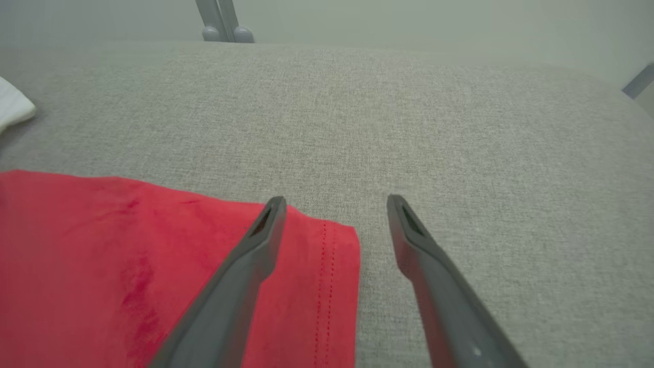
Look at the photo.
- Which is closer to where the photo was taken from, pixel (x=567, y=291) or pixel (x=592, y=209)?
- Pixel (x=567, y=291)
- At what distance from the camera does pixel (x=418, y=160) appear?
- About 170 millimeters
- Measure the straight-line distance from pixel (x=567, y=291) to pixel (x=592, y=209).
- About 66 millimeters
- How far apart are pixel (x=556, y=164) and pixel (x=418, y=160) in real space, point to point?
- About 101 millimeters
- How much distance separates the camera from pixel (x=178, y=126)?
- About 181 millimeters
